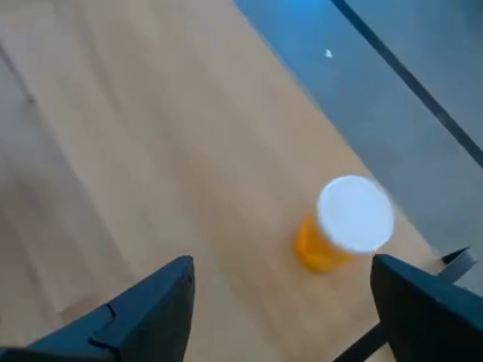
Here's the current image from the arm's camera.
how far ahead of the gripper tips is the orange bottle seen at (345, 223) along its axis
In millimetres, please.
92 millimetres

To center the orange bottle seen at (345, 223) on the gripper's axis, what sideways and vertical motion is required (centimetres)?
Right: 3.9 centimetres, down: 2.4 centimetres

